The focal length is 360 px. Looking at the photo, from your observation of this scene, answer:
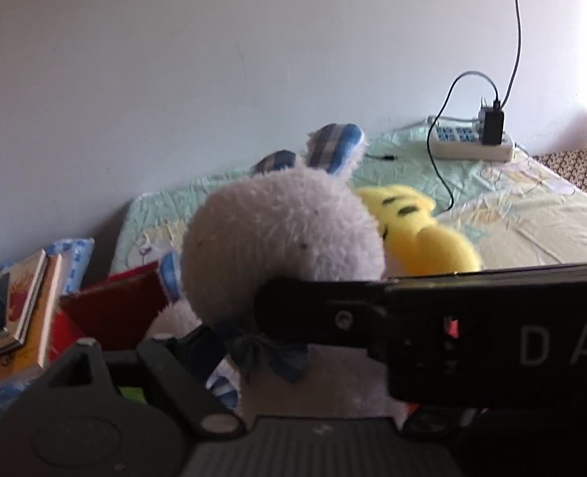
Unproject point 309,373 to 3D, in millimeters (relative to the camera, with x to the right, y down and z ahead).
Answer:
(5, 42, 105)

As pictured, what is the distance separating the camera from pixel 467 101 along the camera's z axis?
2.369 ft

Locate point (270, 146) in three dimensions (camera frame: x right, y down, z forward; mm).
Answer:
(-46, -177, 671)

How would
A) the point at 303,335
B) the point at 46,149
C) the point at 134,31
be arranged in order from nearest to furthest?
the point at 303,335 < the point at 134,31 < the point at 46,149

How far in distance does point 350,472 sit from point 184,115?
2.093ft

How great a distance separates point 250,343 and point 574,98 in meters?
1.22

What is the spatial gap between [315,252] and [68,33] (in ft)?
2.08

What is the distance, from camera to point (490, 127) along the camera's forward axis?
53.0cm

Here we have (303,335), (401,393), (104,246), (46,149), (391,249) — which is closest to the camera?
(401,393)

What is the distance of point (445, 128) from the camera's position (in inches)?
24.82

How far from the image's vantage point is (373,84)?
65.1 centimetres

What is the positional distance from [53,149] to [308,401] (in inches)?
26.60

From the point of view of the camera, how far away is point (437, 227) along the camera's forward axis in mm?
185

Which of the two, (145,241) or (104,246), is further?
(104,246)

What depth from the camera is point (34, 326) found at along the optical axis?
0.39 m

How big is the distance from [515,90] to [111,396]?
1.00 meters

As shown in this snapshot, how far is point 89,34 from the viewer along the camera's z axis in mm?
458

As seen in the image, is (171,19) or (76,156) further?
(76,156)

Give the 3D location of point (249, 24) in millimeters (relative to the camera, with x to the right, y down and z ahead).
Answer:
(-85, -369, 530)

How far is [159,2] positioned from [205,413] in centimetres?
62.4

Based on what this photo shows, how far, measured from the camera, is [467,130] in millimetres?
614

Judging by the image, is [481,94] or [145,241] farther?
[481,94]

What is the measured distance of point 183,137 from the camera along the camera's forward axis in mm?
615
